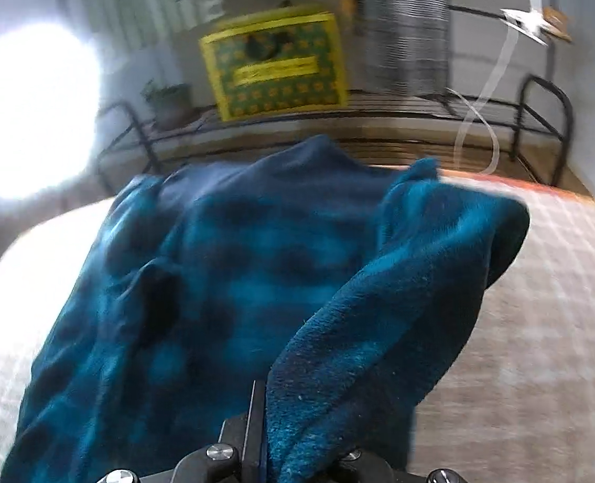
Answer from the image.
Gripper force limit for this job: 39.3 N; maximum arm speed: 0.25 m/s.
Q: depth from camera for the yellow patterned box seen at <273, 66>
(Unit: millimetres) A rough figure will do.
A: 740
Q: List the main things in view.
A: In view are a blue plaid cloth, a black gripper, a checked surface, a dark metal rack, a yellow and green patterned box, a potted plant, a white cable and a bright light.
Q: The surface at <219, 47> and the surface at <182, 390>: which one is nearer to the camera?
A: surface at <182, 390>
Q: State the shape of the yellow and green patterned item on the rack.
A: It looks roughly rectangular.
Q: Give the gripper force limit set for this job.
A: 39.3 N
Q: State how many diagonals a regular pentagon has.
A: A regular pentagon has five diagonals.
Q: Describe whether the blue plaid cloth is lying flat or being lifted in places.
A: Part of the cloth is lifted up at the gripper, while the rest lies spread out with wrinkles.
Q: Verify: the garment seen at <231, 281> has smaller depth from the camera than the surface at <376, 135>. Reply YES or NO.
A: YES
